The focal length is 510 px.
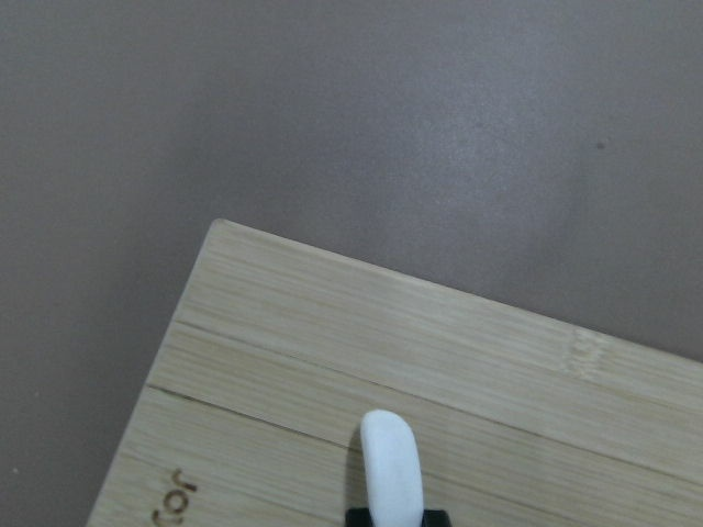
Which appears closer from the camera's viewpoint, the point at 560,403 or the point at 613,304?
the point at 560,403

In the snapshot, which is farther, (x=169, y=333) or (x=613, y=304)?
(x=613, y=304)

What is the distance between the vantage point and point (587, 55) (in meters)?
0.242

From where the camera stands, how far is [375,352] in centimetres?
17.7

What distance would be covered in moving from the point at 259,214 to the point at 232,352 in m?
0.061

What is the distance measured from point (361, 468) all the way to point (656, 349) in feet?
0.379

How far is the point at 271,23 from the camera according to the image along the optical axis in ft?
0.775

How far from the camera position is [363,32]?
23.8 cm

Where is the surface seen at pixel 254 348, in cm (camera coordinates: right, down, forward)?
(-3.4, 3.0, 17.5)

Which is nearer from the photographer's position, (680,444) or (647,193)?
(680,444)

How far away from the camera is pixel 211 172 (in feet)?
0.696

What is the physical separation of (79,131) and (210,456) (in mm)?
146

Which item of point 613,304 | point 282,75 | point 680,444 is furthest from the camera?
point 282,75

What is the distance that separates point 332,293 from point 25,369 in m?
0.115

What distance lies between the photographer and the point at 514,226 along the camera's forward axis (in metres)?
0.213

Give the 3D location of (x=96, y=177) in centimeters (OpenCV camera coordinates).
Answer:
(-10.5, -3.5, 20.8)

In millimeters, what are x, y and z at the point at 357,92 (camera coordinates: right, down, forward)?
(2, -76, 228)

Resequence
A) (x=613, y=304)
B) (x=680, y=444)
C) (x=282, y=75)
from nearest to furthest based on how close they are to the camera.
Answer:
(x=680, y=444), (x=613, y=304), (x=282, y=75)

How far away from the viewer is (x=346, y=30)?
23.8 centimetres

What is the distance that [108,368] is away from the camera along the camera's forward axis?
18.6 cm

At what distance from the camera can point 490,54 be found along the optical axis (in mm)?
239

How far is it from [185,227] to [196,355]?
0.057 metres

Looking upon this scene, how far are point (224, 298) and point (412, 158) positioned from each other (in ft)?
0.328
